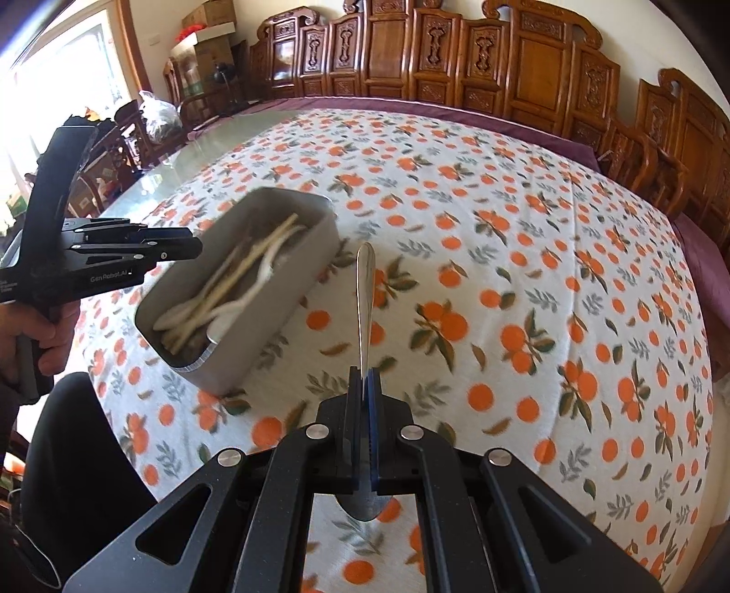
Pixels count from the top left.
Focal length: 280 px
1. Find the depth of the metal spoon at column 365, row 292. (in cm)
I'd say 15.1 cm.
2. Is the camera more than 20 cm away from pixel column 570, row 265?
yes
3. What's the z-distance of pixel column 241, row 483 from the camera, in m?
Close to 0.061 m.
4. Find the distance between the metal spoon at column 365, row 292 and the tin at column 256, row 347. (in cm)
Close to 11.8 cm.
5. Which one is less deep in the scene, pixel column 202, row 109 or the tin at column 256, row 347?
The tin at column 256, row 347 is in front.
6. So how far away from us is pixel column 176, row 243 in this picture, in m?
The camera is 0.180 m from pixel column 176, row 243.
